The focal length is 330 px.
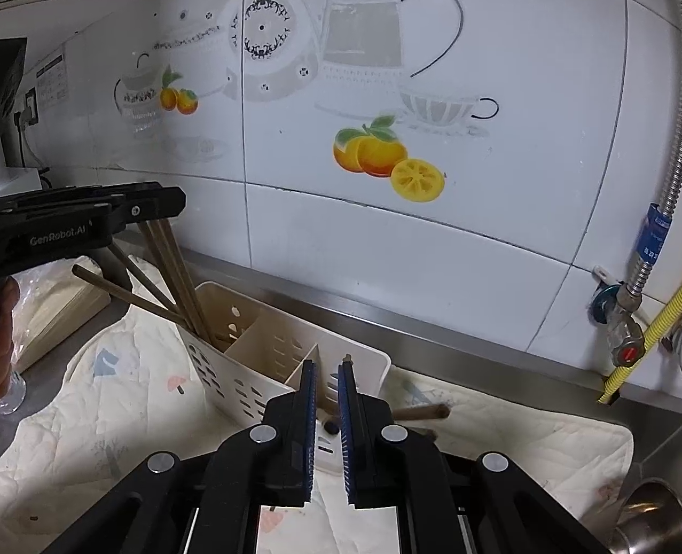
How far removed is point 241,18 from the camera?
0.755ft

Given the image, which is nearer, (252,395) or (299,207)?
(252,395)

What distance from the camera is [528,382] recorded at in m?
0.29

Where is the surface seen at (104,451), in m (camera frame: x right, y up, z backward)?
(-0.271, -0.201, -0.266)

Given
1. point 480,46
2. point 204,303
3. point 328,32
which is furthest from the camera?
point 204,303

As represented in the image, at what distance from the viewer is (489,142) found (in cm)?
22.5

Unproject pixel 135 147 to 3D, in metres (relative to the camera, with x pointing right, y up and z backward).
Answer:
(-0.280, 0.182, -0.364)

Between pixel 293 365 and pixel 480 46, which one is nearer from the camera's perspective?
pixel 480 46

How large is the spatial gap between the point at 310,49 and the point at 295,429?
0.921 feet

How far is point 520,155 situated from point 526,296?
132mm

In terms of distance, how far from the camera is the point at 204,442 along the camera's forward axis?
1.012ft

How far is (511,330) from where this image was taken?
301mm

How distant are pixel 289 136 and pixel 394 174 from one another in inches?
4.12

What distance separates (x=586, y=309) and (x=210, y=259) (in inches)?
17.29

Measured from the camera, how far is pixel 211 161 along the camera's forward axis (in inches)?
13.08

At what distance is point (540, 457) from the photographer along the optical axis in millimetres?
292

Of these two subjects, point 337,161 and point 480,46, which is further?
point 337,161

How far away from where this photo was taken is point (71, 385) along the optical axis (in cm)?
32.3

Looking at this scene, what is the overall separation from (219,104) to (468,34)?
245 millimetres

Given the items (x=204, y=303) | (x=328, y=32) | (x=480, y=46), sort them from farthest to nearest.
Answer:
(x=204, y=303), (x=328, y=32), (x=480, y=46)

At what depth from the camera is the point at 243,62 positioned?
0.842 ft

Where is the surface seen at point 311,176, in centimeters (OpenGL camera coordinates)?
(-2.7, 9.6, -30.1)

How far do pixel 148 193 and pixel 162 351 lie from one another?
31.4 centimetres
